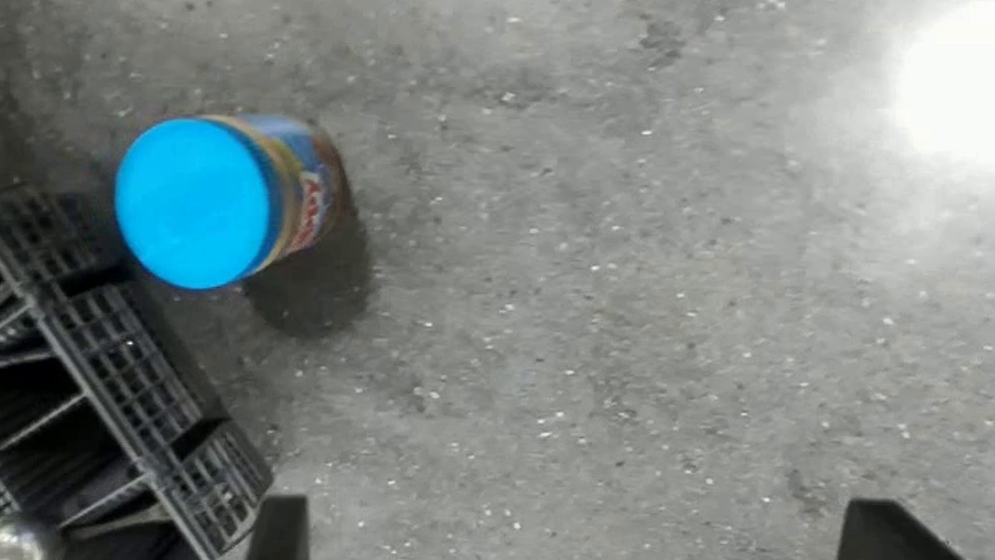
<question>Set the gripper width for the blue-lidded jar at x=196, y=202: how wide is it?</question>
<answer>About 7.0 centimetres.</answer>
